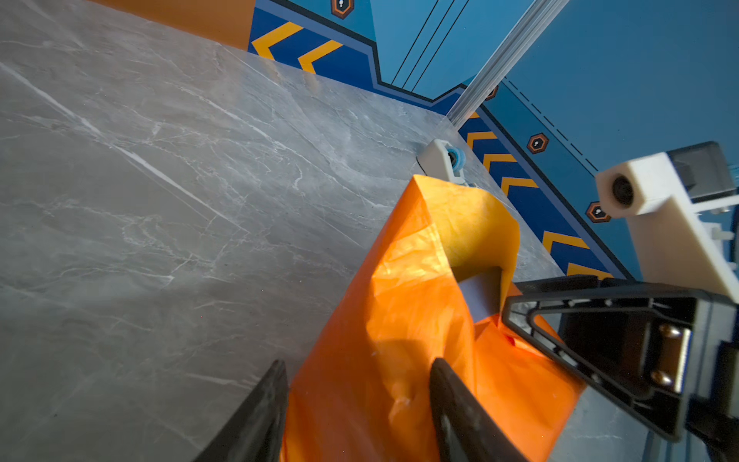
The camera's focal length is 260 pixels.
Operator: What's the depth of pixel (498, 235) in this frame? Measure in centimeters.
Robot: about 15.4 centimeters
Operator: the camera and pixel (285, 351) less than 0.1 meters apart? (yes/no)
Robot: no
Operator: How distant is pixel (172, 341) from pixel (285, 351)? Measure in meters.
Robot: about 0.076 meters
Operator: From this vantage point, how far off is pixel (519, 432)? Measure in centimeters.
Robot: about 10.7 centimeters
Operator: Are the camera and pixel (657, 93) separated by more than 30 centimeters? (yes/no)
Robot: yes
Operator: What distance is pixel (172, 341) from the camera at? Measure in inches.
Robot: about 6.8 inches
